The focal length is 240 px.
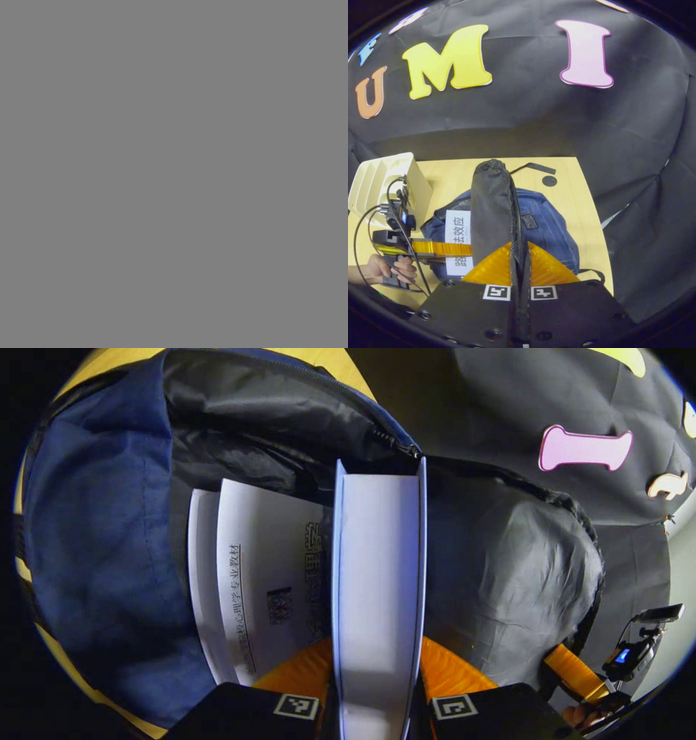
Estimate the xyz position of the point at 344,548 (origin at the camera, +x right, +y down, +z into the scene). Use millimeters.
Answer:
(-2, 3, 109)

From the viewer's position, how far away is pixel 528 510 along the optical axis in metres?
0.16

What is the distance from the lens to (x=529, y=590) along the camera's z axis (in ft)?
0.54

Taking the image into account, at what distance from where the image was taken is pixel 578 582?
6.31 inches

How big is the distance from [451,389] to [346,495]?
386mm

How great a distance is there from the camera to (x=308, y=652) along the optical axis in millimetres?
120

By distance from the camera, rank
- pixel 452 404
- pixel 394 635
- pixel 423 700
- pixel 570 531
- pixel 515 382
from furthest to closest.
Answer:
1. pixel 452 404
2. pixel 515 382
3. pixel 570 531
4. pixel 394 635
5. pixel 423 700

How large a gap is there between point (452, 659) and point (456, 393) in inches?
17.76

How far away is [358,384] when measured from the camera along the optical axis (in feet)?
1.09

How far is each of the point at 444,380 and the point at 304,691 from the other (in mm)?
477

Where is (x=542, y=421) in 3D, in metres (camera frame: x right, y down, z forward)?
(0.358, -0.266, 0.275)

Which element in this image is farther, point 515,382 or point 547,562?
point 515,382

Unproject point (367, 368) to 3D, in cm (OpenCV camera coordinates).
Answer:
(2.0, -35.1, 30.9)

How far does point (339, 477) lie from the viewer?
0.11 m

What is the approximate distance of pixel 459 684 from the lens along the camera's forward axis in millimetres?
78

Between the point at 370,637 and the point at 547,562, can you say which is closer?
the point at 370,637

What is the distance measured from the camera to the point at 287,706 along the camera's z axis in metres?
0.06

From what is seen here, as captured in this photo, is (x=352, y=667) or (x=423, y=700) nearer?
(x=423, y=700)

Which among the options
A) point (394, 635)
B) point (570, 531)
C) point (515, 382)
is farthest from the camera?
point (515, 382)

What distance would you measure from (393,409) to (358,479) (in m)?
0.41

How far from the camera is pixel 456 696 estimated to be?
63 mm

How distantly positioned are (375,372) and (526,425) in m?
0.32

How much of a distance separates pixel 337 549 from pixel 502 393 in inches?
16.74
